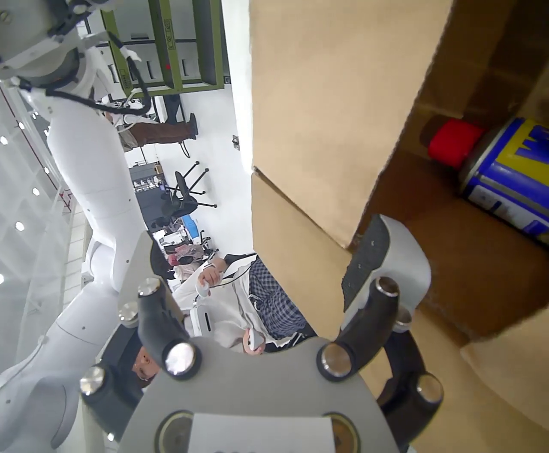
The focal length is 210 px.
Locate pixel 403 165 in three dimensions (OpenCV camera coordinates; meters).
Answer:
(0.141, -0.053, 0.203)

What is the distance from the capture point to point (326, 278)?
0.156 m

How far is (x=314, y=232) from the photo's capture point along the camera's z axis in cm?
14.9

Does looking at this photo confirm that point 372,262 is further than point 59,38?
No

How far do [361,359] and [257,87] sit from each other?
160 mm

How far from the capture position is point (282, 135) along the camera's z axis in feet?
0.448

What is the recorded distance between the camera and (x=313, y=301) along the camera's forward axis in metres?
0.187

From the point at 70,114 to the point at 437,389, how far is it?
0.370m

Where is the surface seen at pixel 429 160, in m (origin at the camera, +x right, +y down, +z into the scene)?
(0.179, -0.063, 0.212)

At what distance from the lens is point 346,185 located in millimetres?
105

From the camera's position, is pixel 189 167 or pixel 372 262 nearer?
pixel 372 262

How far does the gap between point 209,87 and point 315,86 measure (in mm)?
1709

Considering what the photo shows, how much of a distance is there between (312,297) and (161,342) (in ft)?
0.485

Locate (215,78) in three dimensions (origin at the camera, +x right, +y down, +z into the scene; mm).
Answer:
(-378, -1014, 1444)

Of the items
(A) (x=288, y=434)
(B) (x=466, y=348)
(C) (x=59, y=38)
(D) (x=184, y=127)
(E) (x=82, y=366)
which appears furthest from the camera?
(D) (x=184, y=127)

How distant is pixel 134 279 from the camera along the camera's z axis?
0.291 ft

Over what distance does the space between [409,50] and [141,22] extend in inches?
71.68

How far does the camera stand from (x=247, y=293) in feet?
3.108

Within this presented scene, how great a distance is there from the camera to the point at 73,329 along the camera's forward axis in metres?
0.312

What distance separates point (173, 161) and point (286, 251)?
4260 millimetres

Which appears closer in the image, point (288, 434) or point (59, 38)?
point (288, 434)

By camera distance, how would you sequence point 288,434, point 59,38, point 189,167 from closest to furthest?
point 288,434, point 59,38, point 189,167

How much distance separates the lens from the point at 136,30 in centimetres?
117.9
